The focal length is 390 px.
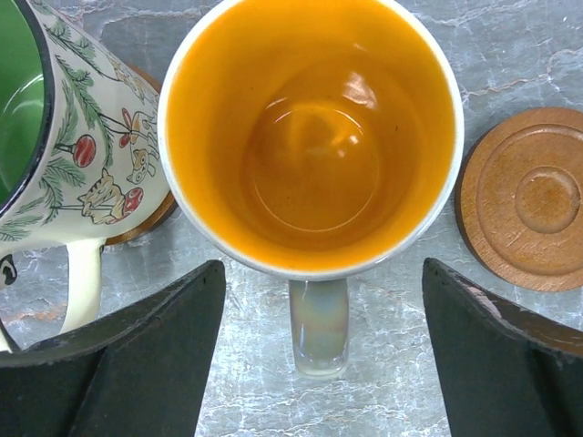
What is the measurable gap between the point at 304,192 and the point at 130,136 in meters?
0.079

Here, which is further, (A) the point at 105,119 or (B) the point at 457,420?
(A) the point at 105,119

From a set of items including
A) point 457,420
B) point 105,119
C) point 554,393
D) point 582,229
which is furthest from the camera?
point 582,229

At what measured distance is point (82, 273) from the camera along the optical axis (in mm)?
210

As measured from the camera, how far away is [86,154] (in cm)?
14.2

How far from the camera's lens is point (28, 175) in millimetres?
122

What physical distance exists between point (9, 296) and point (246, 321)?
0.144 meters

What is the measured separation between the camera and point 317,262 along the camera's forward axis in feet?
0.385

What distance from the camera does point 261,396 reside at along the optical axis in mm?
243

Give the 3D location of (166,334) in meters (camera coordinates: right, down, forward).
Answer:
(-0.030, 0.028, 0.099)

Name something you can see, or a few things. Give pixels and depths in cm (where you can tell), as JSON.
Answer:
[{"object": "orange mug", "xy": [312, 137]}, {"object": "wood coaster", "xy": [549, 195], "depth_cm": 22.3}, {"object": "floral mug", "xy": [72, 155], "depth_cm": 13.6}]

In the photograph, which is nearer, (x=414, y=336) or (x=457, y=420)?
(x=457, y=420)

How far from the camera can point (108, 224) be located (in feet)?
0.628

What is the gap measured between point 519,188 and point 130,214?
0.714 feet

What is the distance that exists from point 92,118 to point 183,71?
50mm

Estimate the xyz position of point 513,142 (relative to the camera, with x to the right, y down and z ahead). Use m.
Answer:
(0.131, -0.045, 0.221)

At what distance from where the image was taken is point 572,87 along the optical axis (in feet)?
0.745

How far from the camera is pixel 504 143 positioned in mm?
221
